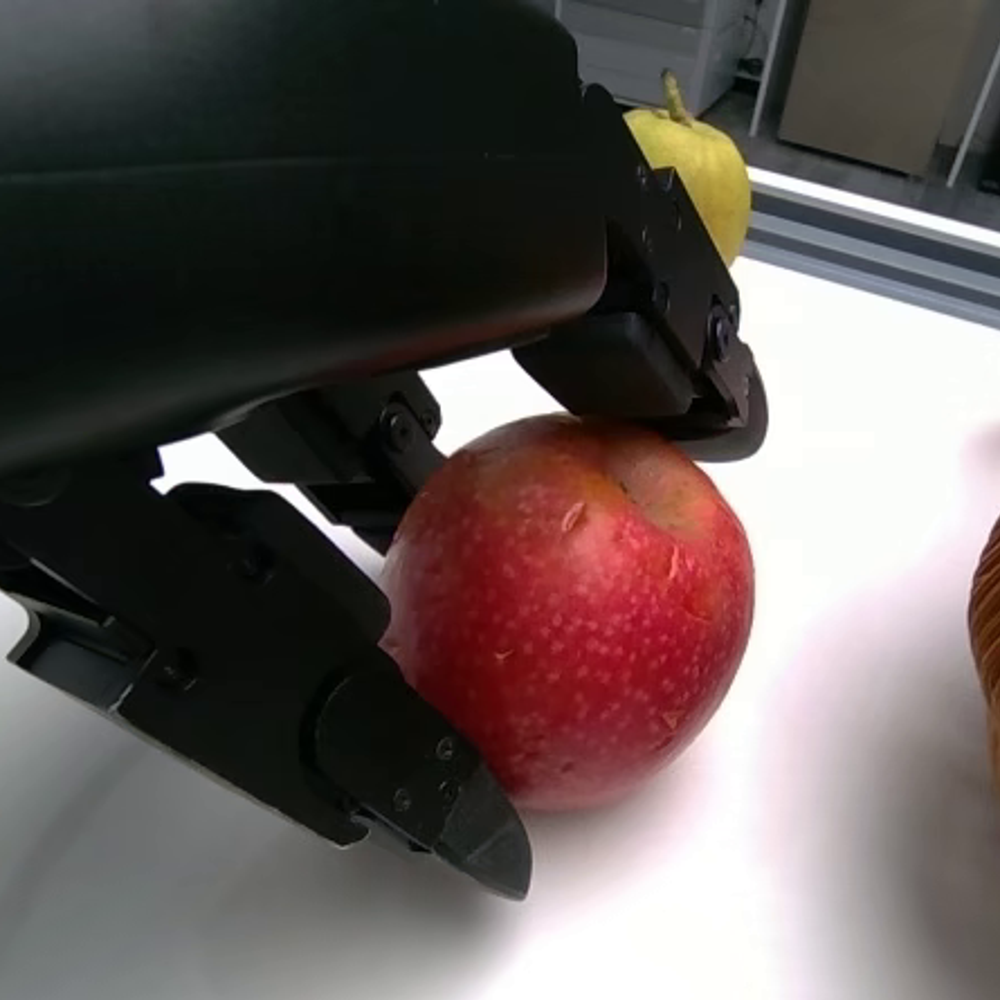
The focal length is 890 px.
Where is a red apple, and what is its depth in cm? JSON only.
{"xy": [576, 610], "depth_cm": 12.3}
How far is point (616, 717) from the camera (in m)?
0.13
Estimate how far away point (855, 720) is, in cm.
18.7
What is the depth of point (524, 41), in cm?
8.0
